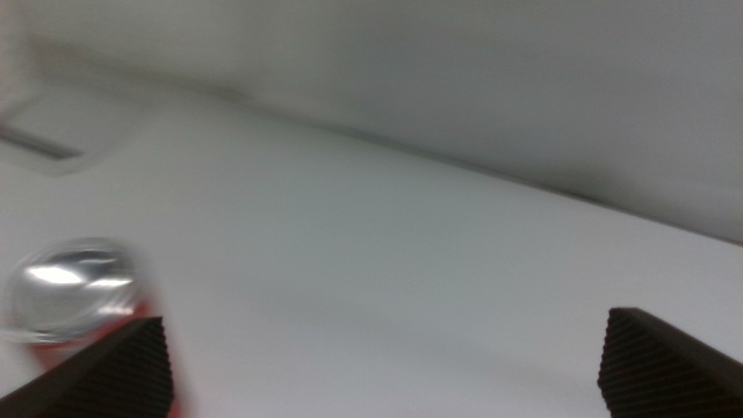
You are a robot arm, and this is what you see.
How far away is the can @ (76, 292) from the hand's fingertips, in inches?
Around 7 inches
